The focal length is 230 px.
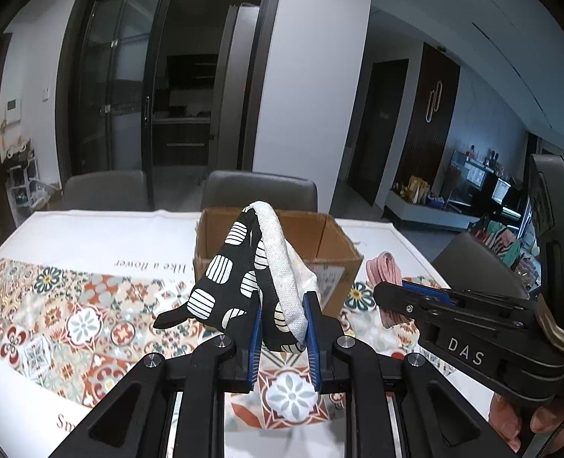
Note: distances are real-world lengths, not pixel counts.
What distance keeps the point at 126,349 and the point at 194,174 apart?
118.07 inches

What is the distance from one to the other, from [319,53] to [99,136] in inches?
63.02

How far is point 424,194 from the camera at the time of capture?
7.355 feet

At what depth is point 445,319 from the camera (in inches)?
3.42

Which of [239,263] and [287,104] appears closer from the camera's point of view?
[239,263]

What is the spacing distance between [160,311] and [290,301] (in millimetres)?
349

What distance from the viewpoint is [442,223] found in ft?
7.843

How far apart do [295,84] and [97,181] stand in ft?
3.808

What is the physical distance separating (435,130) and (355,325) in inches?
110.04

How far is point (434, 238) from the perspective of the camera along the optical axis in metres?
2.440

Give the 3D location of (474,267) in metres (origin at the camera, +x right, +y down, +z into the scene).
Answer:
(0.574, 0.107, 0.511)

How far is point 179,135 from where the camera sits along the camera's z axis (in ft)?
9.528

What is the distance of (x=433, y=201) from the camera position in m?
2.274

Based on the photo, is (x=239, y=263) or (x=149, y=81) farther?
(x=149, y=81)

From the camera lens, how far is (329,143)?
142.3 cm

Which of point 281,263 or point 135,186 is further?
point 135,186

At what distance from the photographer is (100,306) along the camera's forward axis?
0.321 meters

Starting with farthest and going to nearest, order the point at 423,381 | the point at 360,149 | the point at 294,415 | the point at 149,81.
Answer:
the point at 360,149 → the point at 149,81 → the point at 294,415 → the point at 423,381

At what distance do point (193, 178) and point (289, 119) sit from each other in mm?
1953

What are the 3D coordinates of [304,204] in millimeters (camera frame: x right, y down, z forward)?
(71, -80, 745)

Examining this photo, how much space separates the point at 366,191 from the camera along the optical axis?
10.337 ft

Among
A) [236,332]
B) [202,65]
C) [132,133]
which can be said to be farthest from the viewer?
[202,65]

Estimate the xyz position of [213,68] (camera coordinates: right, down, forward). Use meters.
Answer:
(-0.979, -2.323, 2.665)
